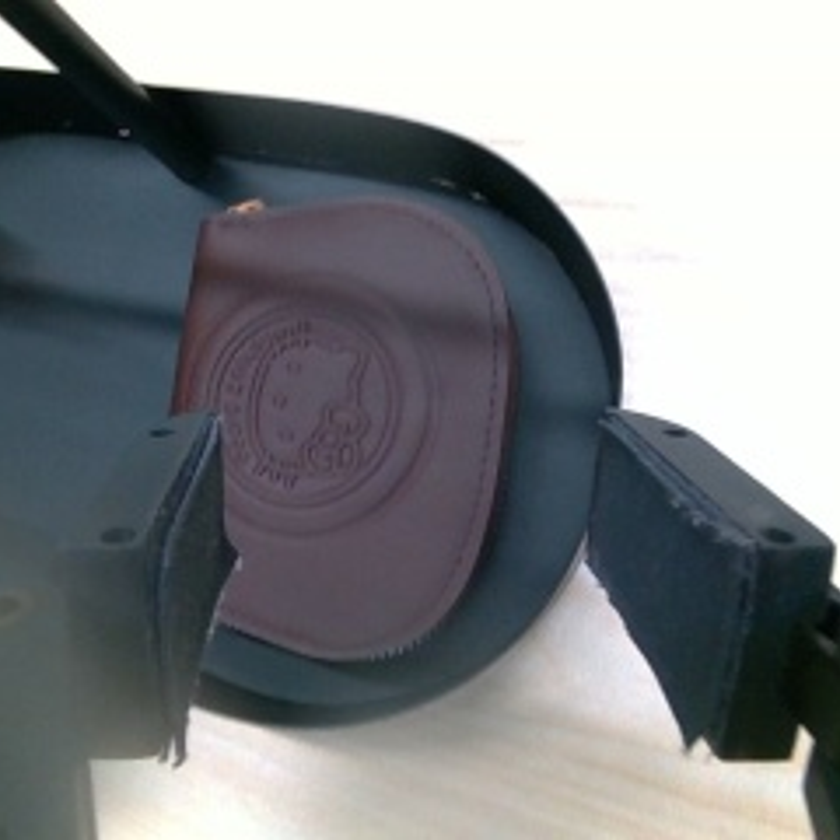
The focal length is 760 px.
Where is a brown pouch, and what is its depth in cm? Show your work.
Location: (344, 355)
Opposite edges: (346, 204), (346, 656)
Span in the image = 656 - 204 = 452 px
True span ≈ 10.7 cm
Distance = focal length · true span / span in the image = 760 · 10.7 / 452 = 18.0 cm
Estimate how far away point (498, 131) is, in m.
0.214
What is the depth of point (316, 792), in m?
0.190
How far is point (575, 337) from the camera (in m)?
0.193
